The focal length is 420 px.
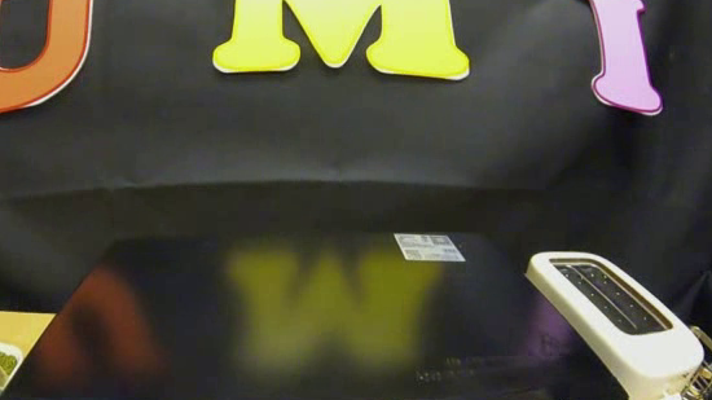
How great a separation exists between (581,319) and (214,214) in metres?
0.459

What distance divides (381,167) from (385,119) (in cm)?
7.4

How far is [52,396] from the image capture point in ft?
0.392

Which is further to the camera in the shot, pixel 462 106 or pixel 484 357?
pixel 462 106

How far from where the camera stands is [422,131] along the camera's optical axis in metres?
0.556

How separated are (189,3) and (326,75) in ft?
0.719

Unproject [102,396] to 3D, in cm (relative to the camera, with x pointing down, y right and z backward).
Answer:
(8.7, -10.3, -12.7)

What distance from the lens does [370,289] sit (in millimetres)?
235

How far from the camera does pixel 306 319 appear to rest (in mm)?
199

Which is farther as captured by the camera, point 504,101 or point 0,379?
point 504,101

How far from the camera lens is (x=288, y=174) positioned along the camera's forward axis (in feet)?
1.791

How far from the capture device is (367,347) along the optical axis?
0.180 metres

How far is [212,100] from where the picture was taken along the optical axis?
1.665 ft

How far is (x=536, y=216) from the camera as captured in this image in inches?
23.25

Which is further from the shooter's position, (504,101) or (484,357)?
(504,101)

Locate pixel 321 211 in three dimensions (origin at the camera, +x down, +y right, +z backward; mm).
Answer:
(17, -46, -559)

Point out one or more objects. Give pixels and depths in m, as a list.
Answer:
- white toaster (624,334): 0.259 m
- black electric oven (300,334): 0.186 m

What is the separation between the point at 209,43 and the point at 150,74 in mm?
88
